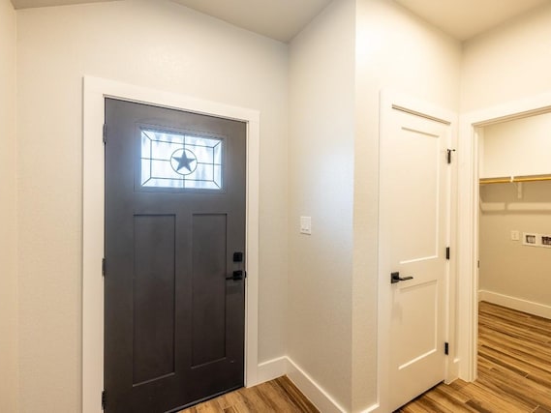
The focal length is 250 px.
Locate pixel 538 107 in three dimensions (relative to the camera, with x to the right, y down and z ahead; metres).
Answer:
(1.78, -0.67, 1.73)

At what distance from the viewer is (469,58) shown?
2.12 metres

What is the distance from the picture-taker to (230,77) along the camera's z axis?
1.92 metres

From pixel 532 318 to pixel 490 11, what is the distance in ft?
11.9

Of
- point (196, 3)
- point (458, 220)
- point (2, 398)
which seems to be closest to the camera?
point (2, 398)

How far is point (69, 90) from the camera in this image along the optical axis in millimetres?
1421

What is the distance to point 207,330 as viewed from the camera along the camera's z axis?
6.03 feet

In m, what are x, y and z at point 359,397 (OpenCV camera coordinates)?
(0.53, 1.21, 1.61)

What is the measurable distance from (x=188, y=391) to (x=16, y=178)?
5.56 ft

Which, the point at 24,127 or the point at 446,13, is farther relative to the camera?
the point at 446,13

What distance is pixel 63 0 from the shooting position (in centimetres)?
136

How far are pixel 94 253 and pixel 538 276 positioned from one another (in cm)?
489

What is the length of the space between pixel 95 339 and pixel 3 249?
2.24 feet

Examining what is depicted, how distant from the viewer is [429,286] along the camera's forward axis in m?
1.97

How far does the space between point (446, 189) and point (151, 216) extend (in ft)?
7.28

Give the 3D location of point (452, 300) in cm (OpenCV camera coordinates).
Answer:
(145, 77, 209)

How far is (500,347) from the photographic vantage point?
260cm

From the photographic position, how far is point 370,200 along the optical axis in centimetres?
164

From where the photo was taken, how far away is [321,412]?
1761 mm

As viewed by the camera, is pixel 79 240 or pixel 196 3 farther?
pixel 196 3

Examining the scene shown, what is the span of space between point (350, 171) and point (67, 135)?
167 centimetres

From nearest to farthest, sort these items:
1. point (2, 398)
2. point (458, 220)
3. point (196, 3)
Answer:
1. point (2, 398)
2. point (196, 3)
3. point (458, 220)
